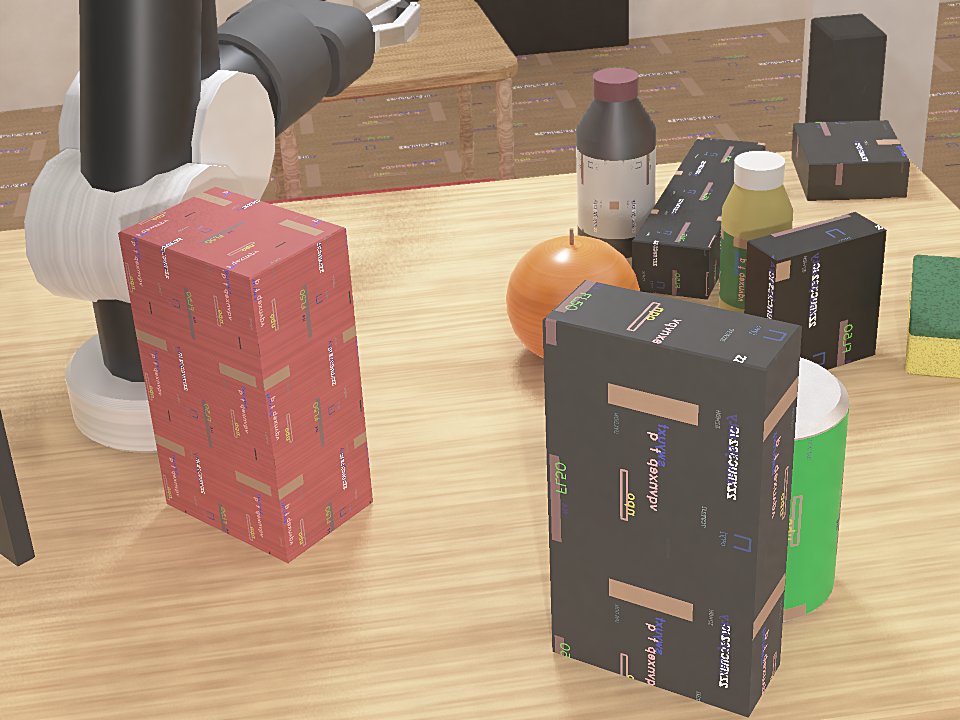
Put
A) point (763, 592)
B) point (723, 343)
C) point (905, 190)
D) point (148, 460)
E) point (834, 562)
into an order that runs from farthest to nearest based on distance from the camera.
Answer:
point (905, 190), point (148, 460), point (834, 562), point (763, 592), point (723, 343)

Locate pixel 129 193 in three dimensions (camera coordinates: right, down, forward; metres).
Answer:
(-0.187, -0.089, 0.834)

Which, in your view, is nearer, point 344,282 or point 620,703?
point 620,703

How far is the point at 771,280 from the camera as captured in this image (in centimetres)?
88.3

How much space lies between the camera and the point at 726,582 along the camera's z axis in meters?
0.650

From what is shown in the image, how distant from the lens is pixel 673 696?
69.5 cm

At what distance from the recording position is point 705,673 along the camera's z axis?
26.79 inches

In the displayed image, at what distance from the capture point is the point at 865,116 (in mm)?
2424

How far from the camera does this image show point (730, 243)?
3.130ft

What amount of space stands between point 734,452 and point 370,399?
1.150 ft

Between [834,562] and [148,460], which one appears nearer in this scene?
[834,562]

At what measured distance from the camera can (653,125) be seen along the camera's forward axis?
3.430ft

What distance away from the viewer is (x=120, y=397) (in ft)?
2.864

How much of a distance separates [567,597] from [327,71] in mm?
429

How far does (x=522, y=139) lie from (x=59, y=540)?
2.849 meters

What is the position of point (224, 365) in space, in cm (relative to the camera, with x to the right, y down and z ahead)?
(-12.3, 0.3, 75.1)

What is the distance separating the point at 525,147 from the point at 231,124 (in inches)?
106.32
